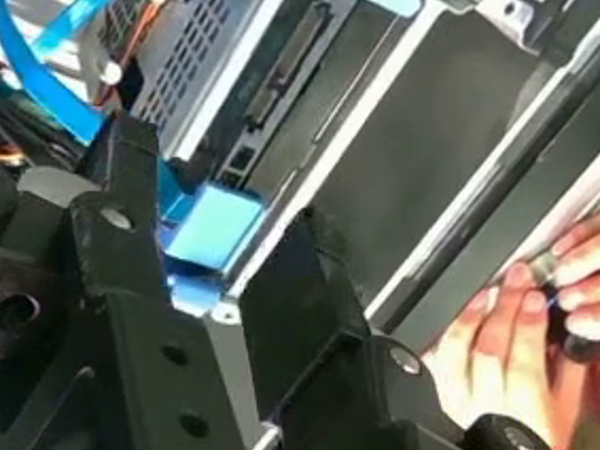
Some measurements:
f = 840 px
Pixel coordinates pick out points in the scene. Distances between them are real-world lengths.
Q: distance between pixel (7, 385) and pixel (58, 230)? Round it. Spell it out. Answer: two centimetres
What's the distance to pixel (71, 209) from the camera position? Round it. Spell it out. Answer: twelve centimetres
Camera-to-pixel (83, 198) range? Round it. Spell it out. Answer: twelve centimetres
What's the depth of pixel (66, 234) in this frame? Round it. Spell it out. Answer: twelve centimetres
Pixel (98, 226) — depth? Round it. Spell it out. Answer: twelve centimetres
